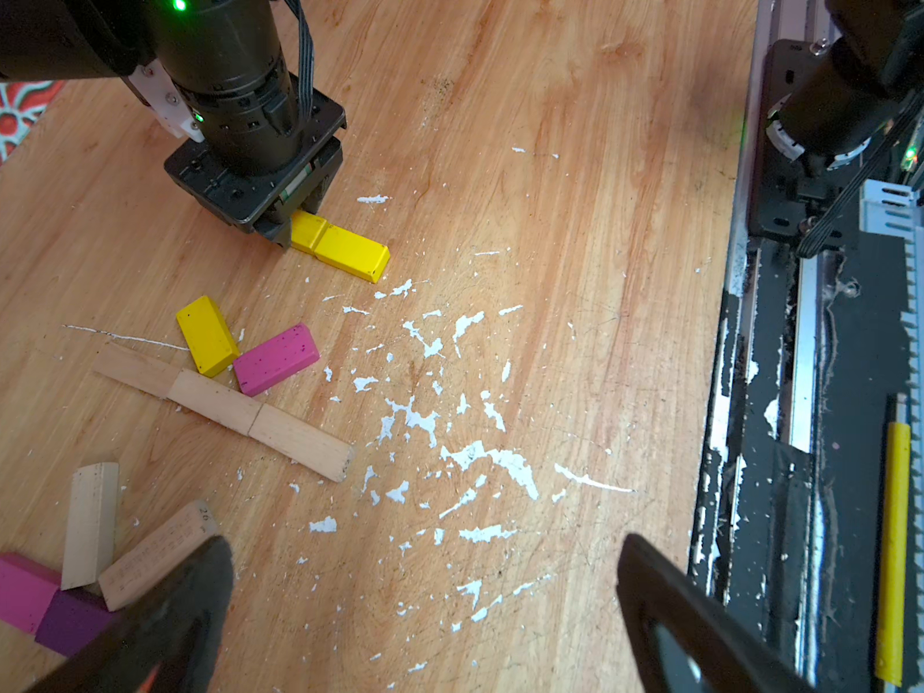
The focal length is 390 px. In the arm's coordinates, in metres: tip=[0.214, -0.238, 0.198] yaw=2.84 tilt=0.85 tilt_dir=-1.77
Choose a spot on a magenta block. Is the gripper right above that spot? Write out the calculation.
Magenta block: at (284, 354)
Going straight down, the gripper lands at: (455, 519)
Gap right in the image ≈ -0.126 m
Gap up in the image ≈ 0.109 m
Image right, in the arm's axes = (cos(yaw), sin(yaw)) = (cos(2.84), sin(2.84)) = (-0.955, 0.297)
Image up, in the arm's axes = (-sin(yaw), cos(yaw)) = (-0.297, -0.955)
Move = gap right · image right + gap up · image up = -0.126 · (-0.955, 0.297) + 0.109 · (-0.297, -0.955) = (0.088, -0.142) m
New position = tip + move = (0.214, -0.238) + (0.088, -0.142) = (0.302, -0.380) m
Distance to move = √(0.088² + (-0.142)²) = 0.167 m
Lined up (within 0.02 m)? 0.167 ≥ 0.02, so no
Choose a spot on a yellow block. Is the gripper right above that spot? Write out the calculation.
Yellow block: at (215, 350)
Going straight down, the gripper lands at: (455, 519)
Gap right in the image ≈ -0.185 m
Gap up in the image ≈ 0.115 m
Image right, in the arm's axes = (cos(yaw), sin(yaw)) = (cos(2.84), sin(2.84)) = (-0.955, 0.297)
Image up, in the arm's axes = (-sin(yaw), cos(yaw)) = (-0.297, -0.955)
Move = gap right · image right + gap up · image up = -0.185 · (-0.955, 0.297) + 0.115 · (-0.297, -0.955) = (0.143, -0.165) m
New position = tip + move = (0.214, -0.238) + (0.143, -0.165) = (0.357, -0.403) m
Distance to move = √(0.143² + (-0.165)²) = 0.218 m
Lined up (within 0.02 m)? 0.218 ≥ 0.02, so no
